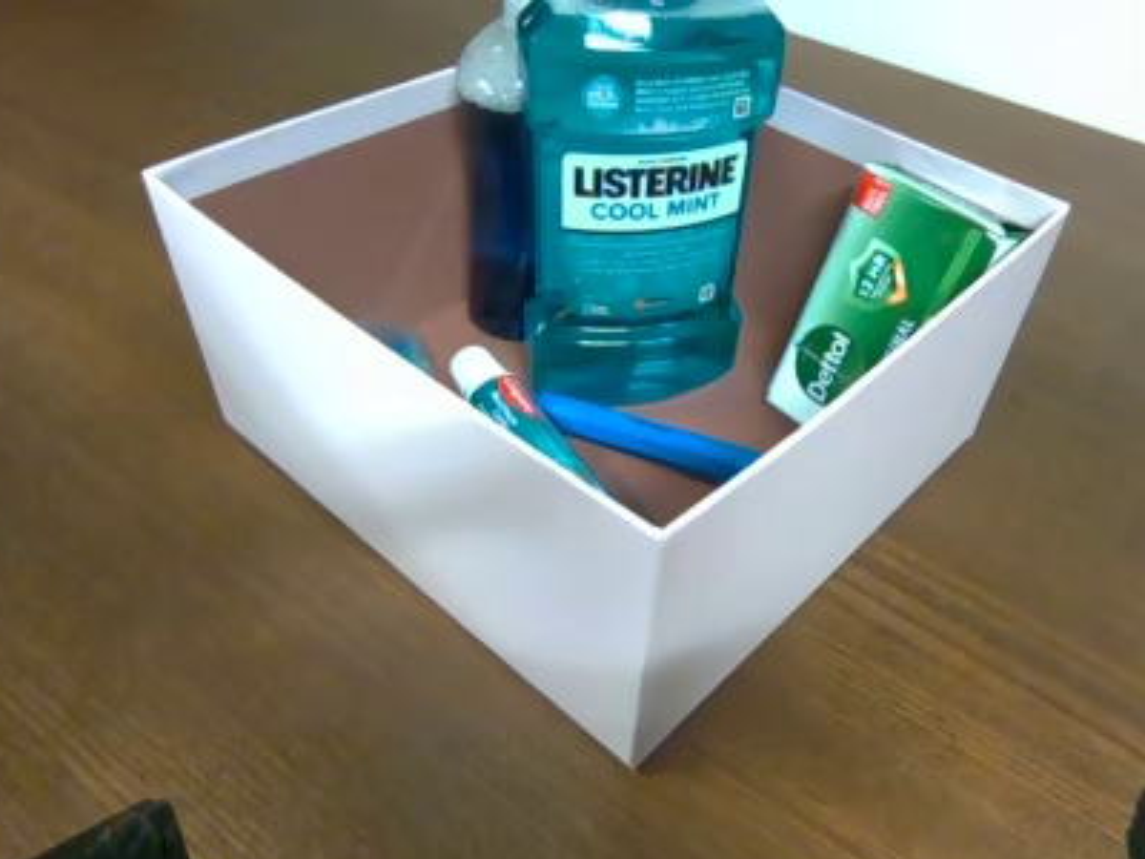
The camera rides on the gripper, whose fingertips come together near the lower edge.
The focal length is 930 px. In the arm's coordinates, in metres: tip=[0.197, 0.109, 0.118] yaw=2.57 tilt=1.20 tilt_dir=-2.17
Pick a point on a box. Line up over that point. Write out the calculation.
Box: pixel (447, 545)
Spot straight below the gripper: below the image
Gap right in the image: about -0.043 m
Gap up in the image: about 0.124 m
Image right, in the arm's axes = (cos(yaw), sin(yaw)) = (cos(2.57), sin(2.57)) = (-0.841, 0.541)
Image up, in the arm's axes = (-sin(yaw), cos(yaw)) = (-0.541, -0.841)
Move = gap right * image right + gap up * image up = -0.043 * (-0.841, 0.541) + 0.124 * (-0.541, -0.841) = (-0.031, -0.128) m
Target = tip + move = (0.197, 0.109) + (-0.031, -0.128) = (0.166, -0.019) m
Length of the move = sqrt((-0.031)^2 + (-0.128)^2) = 0.132 m
Lined up before moving (within 0.02 m)? 0.132 >= 0.02, so no
